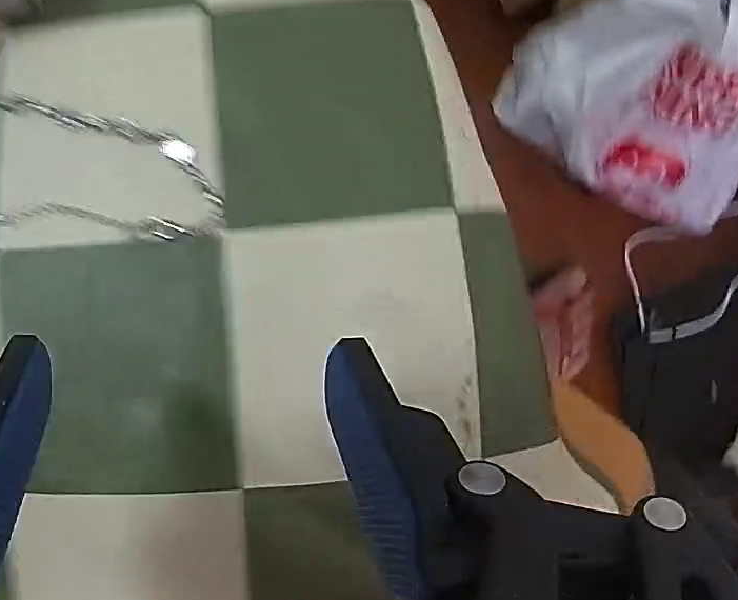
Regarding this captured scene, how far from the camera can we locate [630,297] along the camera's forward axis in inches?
27.78

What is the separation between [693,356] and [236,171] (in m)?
0.660

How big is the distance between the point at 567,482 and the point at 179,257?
154 millimetres

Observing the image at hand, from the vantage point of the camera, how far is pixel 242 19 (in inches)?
8.17

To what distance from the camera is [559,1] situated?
0.616 meters

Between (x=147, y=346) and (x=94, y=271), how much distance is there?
0.030m

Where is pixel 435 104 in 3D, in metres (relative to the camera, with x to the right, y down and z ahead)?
(0.024, -0.065, 0.216)

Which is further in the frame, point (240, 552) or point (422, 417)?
point (240, 552)

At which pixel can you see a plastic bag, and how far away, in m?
(656,101), 0.556 m

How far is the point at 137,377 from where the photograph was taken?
0.627 feet

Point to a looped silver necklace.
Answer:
(108, 170)

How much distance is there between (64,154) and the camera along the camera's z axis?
7.59 inches

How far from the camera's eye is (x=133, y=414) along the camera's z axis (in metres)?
0.190

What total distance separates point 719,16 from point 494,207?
0.497 metres

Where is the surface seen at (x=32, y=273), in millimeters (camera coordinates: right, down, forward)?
(-107, -6, 188)

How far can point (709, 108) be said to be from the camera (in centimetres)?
52.6

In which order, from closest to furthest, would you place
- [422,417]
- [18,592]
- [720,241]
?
1. [422,417]
2. [18,592]
3. [720,241]

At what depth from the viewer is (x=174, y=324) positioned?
19.5 centimetres
